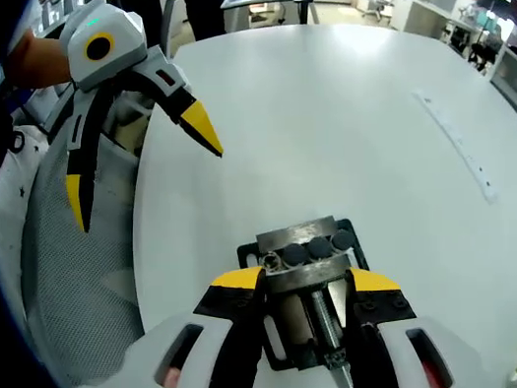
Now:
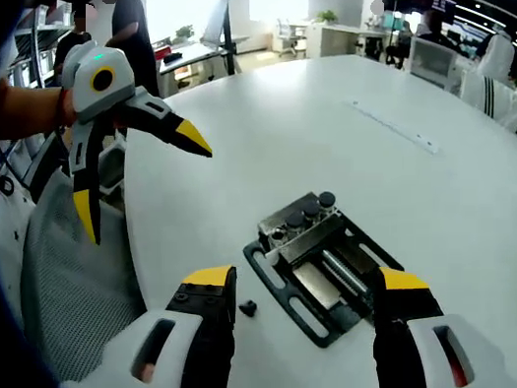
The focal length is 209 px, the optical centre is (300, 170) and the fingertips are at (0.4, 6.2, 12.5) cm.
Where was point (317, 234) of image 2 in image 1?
[314, 276]
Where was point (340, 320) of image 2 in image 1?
[300, 359]
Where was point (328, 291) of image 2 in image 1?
[302, 331]
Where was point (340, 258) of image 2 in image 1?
[328, 306]
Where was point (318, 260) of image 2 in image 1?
[306, 297]
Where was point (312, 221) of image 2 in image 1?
[316, 258]
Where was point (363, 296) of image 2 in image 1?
[333, 350]
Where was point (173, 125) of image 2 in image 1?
[181, 107]
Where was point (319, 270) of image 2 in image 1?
[303, 307]
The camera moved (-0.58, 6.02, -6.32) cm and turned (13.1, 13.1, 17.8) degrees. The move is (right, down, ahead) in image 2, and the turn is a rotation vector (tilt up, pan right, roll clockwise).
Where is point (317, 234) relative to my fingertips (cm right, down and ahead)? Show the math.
Same point in image 1: (314, 276)
Lens distortion: large, but it mostly cancels out here
With the camera's turn undone = (314, 276) rotated by (-13.1, -13.1, -17.8) degrees = (310, 340)
Parallax in y = 340 - 234 = 106 px
Pixels from centre = 340 - 170 = 170 px
Depth = (focal length * move down - pixels from centre * move ahead) / parallax = (209 * 6.02 - 170 * (-6.32)) / 106 = (1258.18 - (-1074.4)) / 106 = 2332.58 / 106 = 22.0 cm
Right of the camera: about 1.8 cm
Down from the camera: about 7.1 cm
Offset = (right, down, depth) - fingertips = (1.8, 7.1, 22.0) - (0.4, 6.2, 12.5) = (1.4, 0.9, 9.5) cm
Between the fingers? no
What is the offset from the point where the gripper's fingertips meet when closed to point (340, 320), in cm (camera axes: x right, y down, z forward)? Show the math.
Same point in image 1: (300, 359)
Lens distortion: too large to triangulate
Depth by eye: about 16.4 cm
Right of the camera: about 3.9 cm
Down from the camera: about 14.7 cm
Offset = (right, down, depth) - fingertips = (3.9, 14.7, 16.4) - (0.4, 6.2, 12.5) = (3.5, 8.5, 3.9) cm
Between the fingers? no
